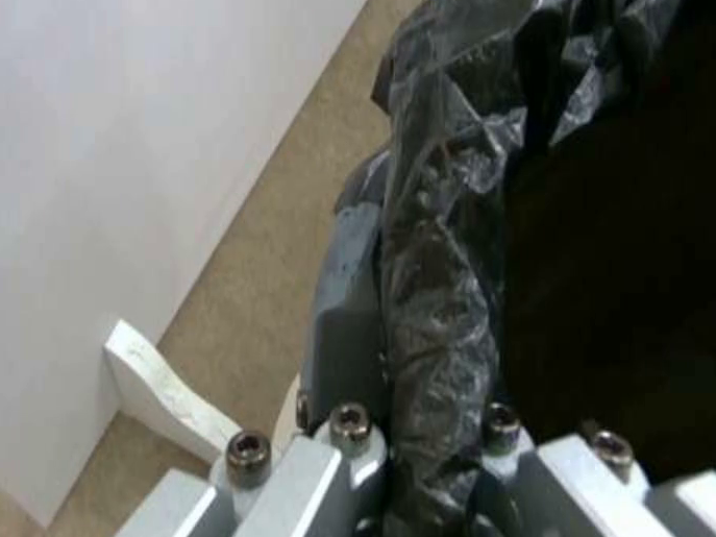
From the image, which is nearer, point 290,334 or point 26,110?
point 26,110

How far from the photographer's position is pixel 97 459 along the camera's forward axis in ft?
1.548

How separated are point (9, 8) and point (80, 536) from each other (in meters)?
0.347

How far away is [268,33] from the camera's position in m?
0.535

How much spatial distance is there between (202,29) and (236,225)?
22.8 cm

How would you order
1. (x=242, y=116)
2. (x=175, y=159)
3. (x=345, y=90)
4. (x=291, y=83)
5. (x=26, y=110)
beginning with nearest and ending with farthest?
(x=26, y=110)
(x=175, y=159)
(x=242, y=116)
(x=291, y=83)
(x=345, y=90)

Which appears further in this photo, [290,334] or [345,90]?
[345,90]

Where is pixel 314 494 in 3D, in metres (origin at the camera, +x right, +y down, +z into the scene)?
(-0.007, 0.026, 0.078)

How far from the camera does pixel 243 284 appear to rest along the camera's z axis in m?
0.584

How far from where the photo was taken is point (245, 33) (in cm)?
48.6

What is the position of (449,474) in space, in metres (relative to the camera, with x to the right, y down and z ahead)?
(0.016, 0.028, 0.091)

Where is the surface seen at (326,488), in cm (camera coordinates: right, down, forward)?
(-0.5, 2.6, 8.0)

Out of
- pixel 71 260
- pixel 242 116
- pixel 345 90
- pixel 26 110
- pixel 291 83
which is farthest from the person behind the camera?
pixel 345 90

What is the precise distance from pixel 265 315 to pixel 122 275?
0.184 metres

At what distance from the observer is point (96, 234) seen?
0.364 meters

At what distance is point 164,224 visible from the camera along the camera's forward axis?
45.4cm

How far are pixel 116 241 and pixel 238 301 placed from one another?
0.636 feet

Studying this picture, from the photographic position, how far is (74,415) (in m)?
0.408

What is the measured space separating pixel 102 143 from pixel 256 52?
222mm

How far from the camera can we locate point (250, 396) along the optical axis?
0.526 metres

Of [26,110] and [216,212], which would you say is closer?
[26,110]

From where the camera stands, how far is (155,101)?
38.4 centimetres
